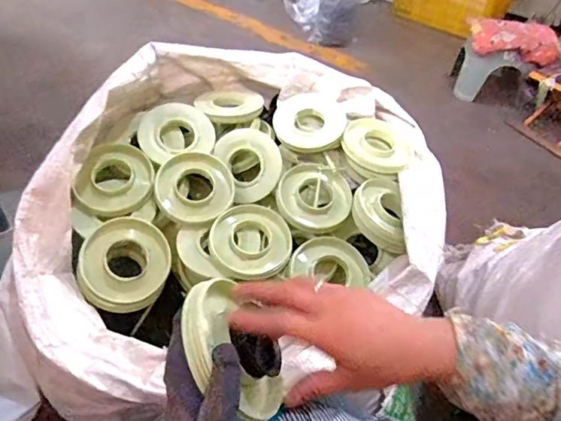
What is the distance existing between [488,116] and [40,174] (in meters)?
2.139

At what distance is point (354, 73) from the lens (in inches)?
94.32

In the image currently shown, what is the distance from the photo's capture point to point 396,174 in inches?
31.91

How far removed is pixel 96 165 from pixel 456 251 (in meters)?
0.965

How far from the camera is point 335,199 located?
802mm

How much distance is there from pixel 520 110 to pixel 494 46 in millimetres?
319

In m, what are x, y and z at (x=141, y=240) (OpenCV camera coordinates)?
(-0.216, 0.047, 0.714)

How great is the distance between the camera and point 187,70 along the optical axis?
0.872 meters

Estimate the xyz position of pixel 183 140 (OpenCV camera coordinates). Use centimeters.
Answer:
(-17.7, -12.8, 84.1)

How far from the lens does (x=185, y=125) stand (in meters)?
0.818

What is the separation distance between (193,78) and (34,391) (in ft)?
1.941

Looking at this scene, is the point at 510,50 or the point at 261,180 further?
the point at 510,50

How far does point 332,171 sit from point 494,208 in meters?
1.826

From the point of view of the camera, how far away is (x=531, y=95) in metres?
2.024

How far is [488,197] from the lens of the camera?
7.673 ft

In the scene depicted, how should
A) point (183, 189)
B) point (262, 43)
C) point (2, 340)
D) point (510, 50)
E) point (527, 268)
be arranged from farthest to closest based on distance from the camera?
point (262, 43) > point (510, 50) > point (527, 268) > point (183, 189) > point (2, 340)

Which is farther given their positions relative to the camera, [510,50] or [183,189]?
[510,50]

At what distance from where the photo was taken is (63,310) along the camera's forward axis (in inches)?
24.77

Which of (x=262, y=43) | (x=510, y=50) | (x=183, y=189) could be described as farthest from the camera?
(x=262, y=43)

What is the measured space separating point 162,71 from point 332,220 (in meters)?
0.417

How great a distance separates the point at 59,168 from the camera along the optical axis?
0.642 m

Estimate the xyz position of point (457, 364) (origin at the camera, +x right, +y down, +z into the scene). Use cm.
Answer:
(13.3, 11.6, 34.4)

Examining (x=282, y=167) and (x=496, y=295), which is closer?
(x=282, y=167)
